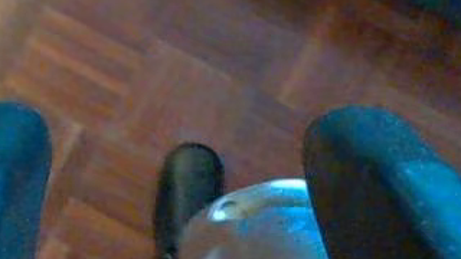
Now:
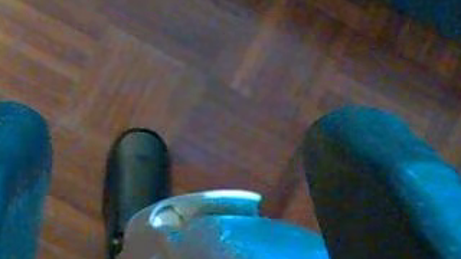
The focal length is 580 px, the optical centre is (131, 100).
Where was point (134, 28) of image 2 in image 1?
[181, 42]
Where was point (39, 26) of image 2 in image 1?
[86, 41]
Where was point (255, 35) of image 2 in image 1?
[303, 48]
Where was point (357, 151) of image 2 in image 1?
on the gripper
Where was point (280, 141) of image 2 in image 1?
hidden
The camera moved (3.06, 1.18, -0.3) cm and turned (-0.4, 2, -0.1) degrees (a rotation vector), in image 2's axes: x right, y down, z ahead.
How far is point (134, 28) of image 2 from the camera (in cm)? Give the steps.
Same point in image 1: (181, 42)
Lens distortion: small
Without the rotation = (181, 42) rotated by (0.4, -2, 0.1) degrees = (161, 38)
Parallax in x = 161 − 134 = 27 px
Pixels from centre = 161 − 131 = 30 px
Depth = (focal length × move right − pixels from centre × move ahead) / parallax = (580 × 3.06 − 30 × (-0.3)) / 27 = (1774.8 − (-9)) / 27 = 1783.8 / 27 = 66.1 cm
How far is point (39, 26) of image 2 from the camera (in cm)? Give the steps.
Same point in image 1: (86, 41)
Lens distortion: small
Without the rotation = (86, 41) rotated by (0.4, -2, 0.1) degrees = (66, 37)
Parallax in x = 66 − 39 = 27 px
Pixels from centre = 66 − 131 = -65 px
Depth = (focal length × move right − pixels from centre × move ahead) / parallax = (580 × 3.06 − (-65) × (-0.3)) / 27 = (1774.8 − 19.5) / 27 = 1755.3 / 27 = 65.0 cm
